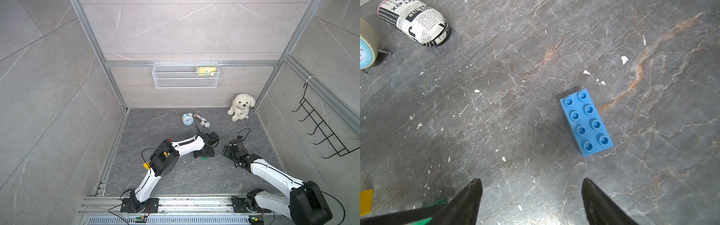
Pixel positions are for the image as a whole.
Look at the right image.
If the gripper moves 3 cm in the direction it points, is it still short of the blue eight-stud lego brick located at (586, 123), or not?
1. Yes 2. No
1
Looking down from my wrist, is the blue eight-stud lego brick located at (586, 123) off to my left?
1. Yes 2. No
2
